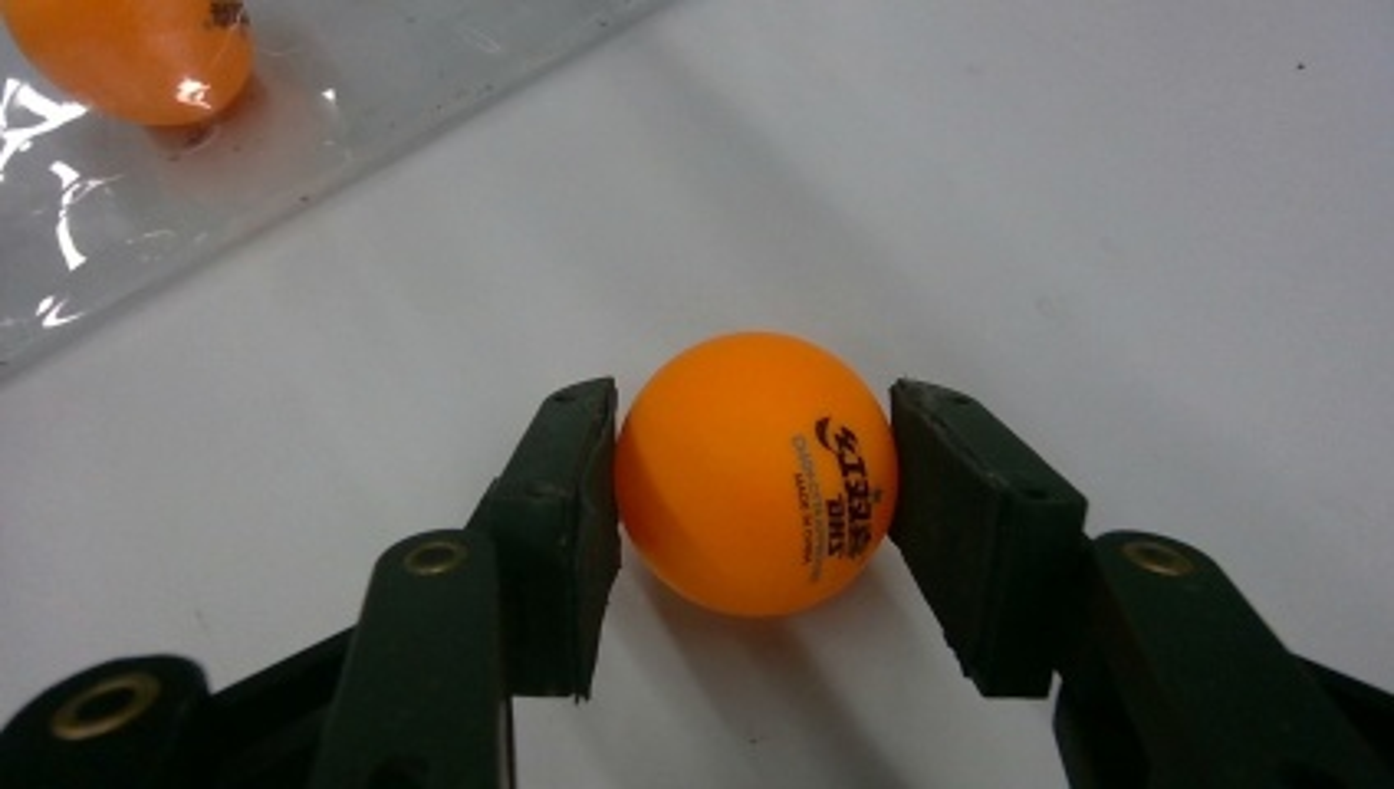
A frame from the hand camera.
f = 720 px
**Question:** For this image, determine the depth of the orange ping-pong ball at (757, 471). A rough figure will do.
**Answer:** 7 cm.

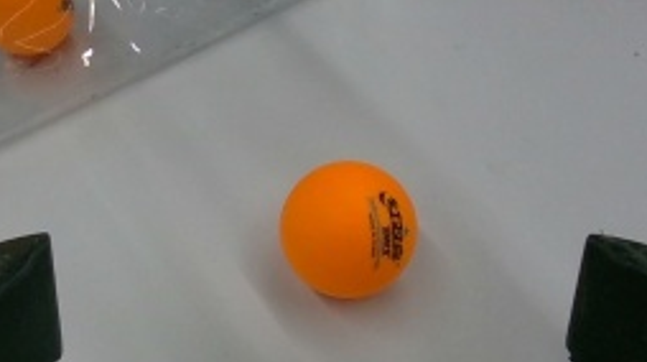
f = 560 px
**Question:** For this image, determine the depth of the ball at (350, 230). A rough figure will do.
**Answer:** 15 cm.

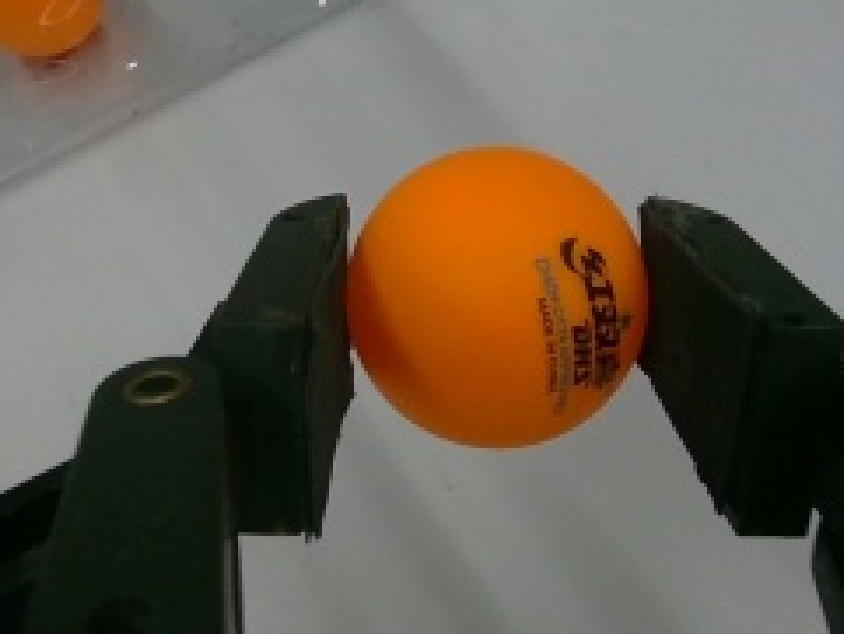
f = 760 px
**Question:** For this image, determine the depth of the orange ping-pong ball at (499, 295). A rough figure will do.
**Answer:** 7 cm.

